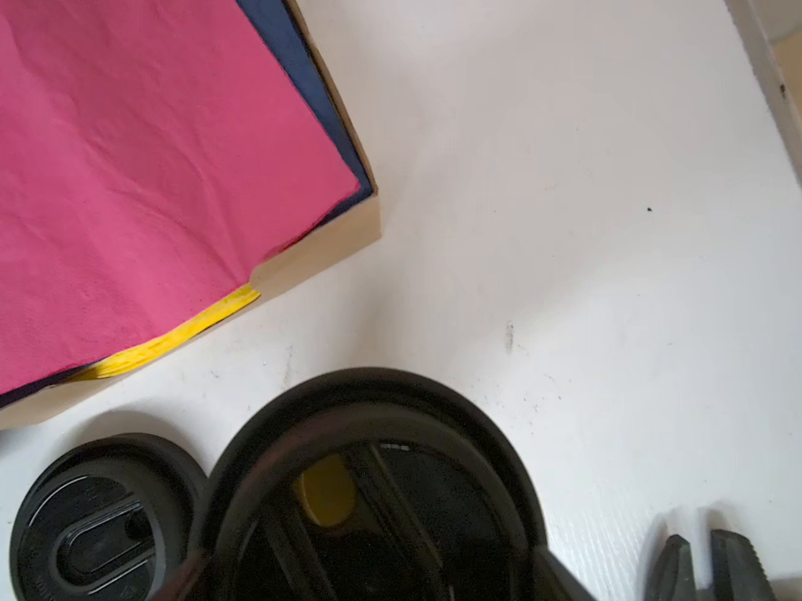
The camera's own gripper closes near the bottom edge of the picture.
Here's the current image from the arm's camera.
Operator: Distance, please: fingertips to the black lid located at (103, 519). Report lengths in cm. Return JSON.
Robot: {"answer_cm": 15.6}
Operator: Straight-line distance, gripper fingertips to the pink napkin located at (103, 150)? Report lengths in cm. Return JSON.
Robot: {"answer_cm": 18.0}
